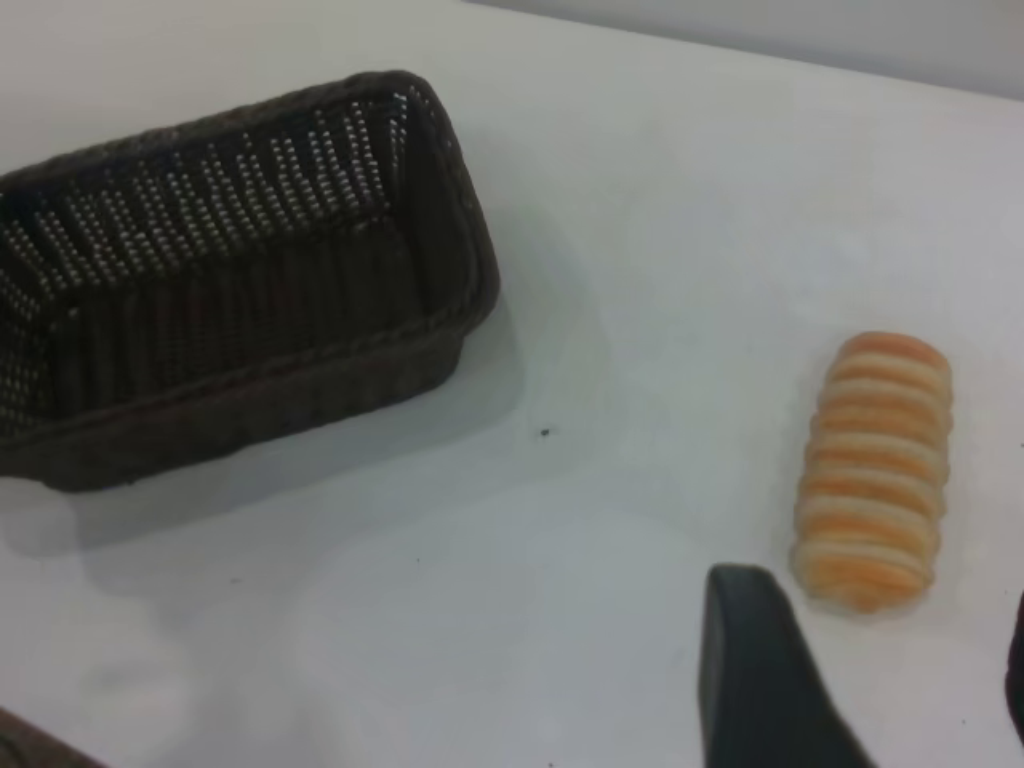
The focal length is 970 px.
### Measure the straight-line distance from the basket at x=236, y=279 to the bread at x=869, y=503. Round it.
38 cm.

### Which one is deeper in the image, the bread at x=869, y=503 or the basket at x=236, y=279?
The basket.

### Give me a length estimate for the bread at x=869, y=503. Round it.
14 cm.

